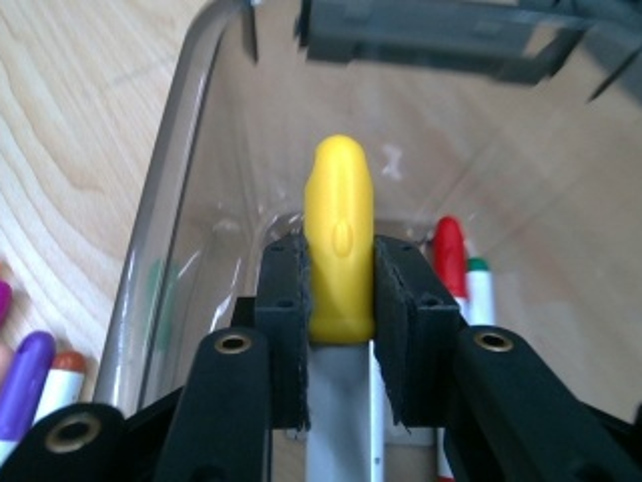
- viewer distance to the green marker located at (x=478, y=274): 23 cm.
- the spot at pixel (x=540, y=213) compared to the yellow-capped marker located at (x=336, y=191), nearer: The yellow-capped marker located at (x=336, y=191).
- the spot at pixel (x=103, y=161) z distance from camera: 25 cm.
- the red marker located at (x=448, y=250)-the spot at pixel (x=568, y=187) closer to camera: The spot at pixel (x=568, y=187).
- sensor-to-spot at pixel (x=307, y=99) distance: 18 cm.
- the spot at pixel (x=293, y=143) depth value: 21 cm.
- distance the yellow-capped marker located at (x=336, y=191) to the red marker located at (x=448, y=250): 14 cm.
